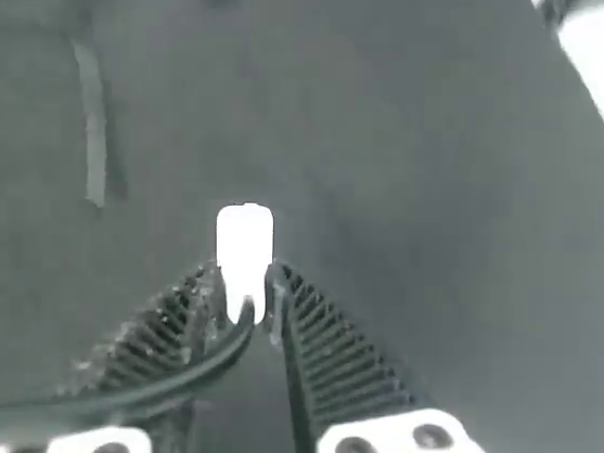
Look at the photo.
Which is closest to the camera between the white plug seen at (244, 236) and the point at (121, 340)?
point at (121, 340)
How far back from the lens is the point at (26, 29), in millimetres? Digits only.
190
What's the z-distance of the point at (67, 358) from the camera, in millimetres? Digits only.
212
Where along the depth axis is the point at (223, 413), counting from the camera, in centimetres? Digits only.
24.5
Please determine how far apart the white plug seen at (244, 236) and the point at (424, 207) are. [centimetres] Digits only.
16.2
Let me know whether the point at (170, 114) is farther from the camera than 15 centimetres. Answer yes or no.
Yes.
